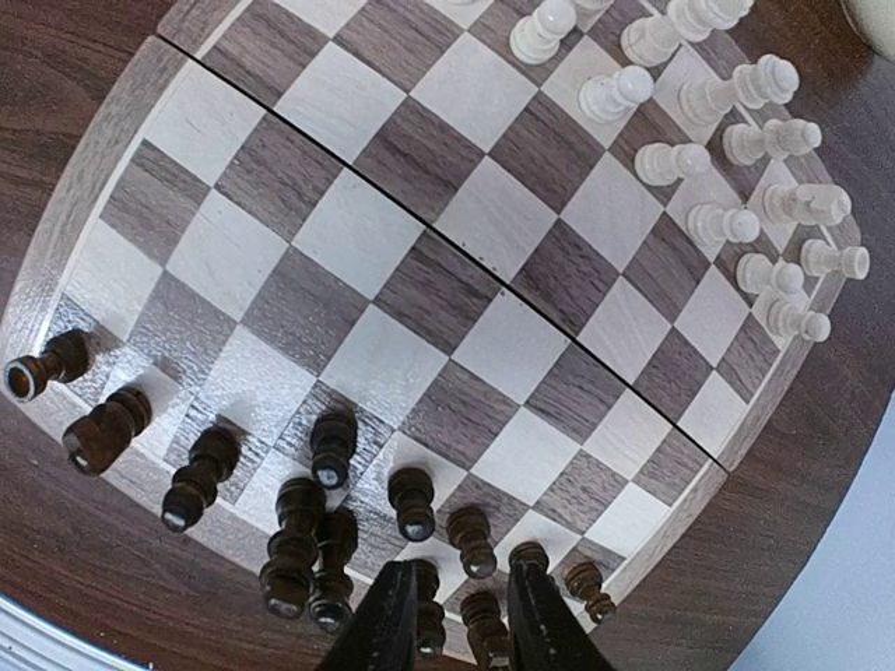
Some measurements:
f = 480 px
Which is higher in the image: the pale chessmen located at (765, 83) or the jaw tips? the pale chessmen located at (765, 83)
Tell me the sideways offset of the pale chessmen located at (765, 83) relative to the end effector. 3.6 inches to the right
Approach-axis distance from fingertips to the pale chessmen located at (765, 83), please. around 2.6 inches
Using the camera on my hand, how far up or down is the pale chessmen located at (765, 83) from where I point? 4.4 inches up
